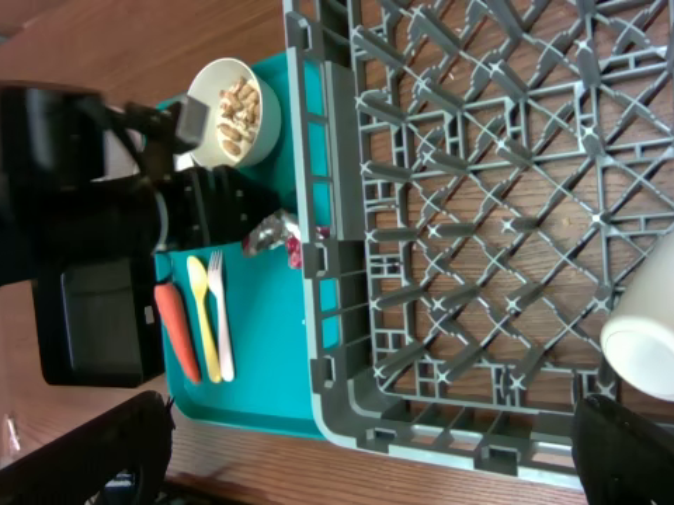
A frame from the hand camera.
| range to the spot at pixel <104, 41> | 0.698 metres. |
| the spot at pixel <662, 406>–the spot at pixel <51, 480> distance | 0.380 metres. |
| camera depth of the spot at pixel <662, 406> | 0.313 metres. |
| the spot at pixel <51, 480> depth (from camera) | 0.064 metres. |
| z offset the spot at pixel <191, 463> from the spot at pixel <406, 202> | 0.208 metres. |
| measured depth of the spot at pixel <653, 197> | 0.309 metres. |
